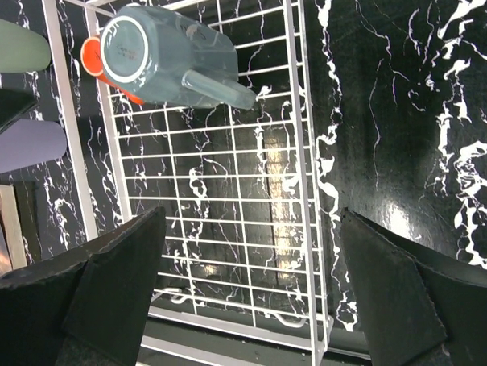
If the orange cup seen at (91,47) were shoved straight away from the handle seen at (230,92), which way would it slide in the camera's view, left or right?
left
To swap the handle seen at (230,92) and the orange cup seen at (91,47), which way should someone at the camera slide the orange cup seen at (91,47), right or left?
right
